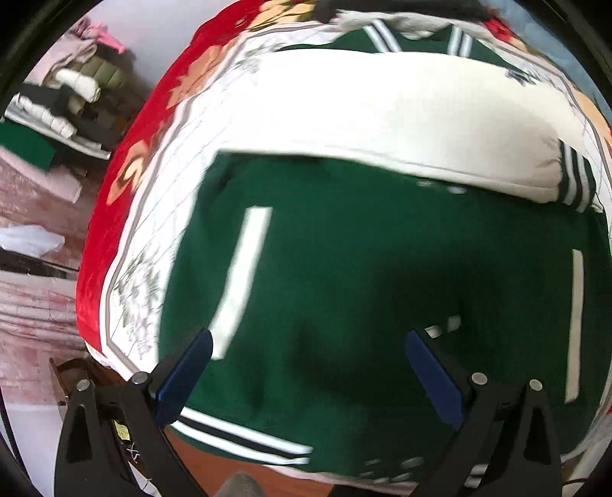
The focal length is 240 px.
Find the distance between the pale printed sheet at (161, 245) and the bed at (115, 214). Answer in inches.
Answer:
About 8.3 inches
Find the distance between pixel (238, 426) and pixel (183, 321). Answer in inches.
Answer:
About 4.6 inches
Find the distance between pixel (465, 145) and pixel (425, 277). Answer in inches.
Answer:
About 6.0 inches
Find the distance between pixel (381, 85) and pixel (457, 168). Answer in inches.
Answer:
About 6.2 inches
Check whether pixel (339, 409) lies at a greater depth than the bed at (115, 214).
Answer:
No
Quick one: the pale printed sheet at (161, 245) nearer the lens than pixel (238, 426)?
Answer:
No
